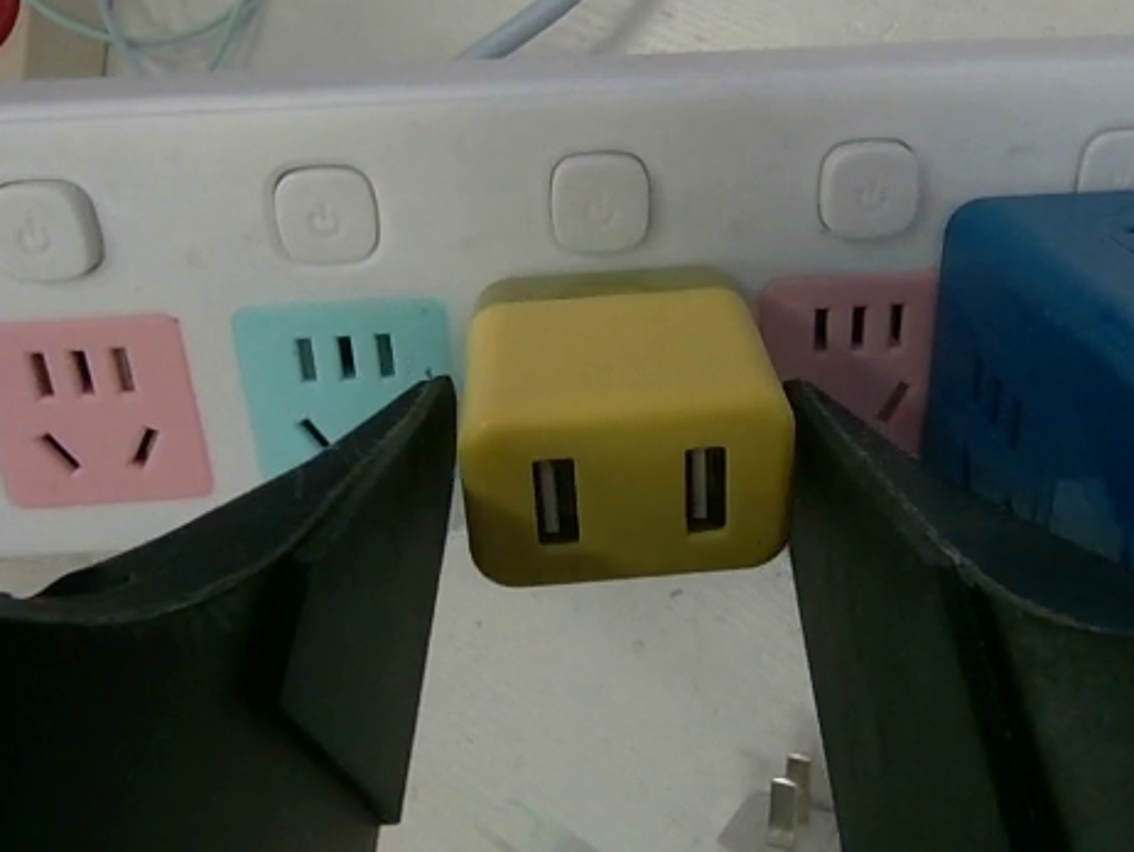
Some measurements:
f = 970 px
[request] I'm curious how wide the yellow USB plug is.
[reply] roughly 4.1 cm
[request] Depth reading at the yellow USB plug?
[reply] roughly 11.9 cm
